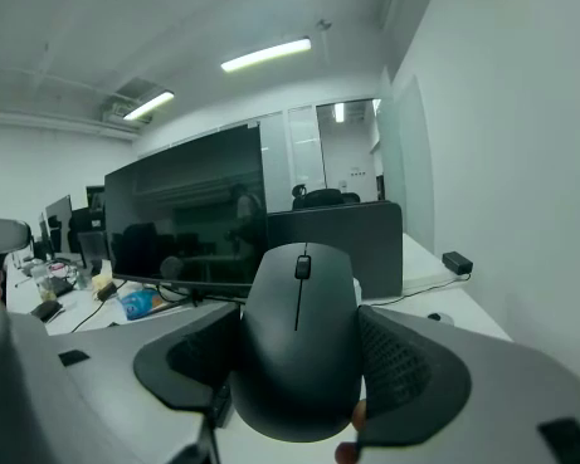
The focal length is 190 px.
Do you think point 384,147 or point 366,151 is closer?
point 384,147

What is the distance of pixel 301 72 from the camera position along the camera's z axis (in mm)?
2843

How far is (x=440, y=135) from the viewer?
1.429 m

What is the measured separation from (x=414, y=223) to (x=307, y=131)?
2313 mm

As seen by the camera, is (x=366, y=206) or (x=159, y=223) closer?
(x=366, y=206)

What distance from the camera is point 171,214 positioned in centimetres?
45.7

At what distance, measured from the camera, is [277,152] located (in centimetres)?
328.9

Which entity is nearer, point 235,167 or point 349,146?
point 235,167

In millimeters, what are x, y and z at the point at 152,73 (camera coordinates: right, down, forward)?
(-3068, -3359, 2809)

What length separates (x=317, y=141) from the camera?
10.085 feet

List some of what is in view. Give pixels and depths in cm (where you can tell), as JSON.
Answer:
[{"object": "wide black monitor", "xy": [188, 218], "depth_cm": 44.3}, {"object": "black mouse", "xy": [297, 340]}]

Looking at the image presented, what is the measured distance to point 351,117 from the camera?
3.045 metres

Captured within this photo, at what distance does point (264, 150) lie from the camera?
334.4cm

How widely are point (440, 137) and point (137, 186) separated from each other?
7.658 ft

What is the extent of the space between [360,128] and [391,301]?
138.72 inches

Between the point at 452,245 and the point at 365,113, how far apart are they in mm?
2751

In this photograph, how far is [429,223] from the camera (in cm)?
194.1

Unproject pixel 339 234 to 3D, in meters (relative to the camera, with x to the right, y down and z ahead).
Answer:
(0.114, 0.007, 0.435)
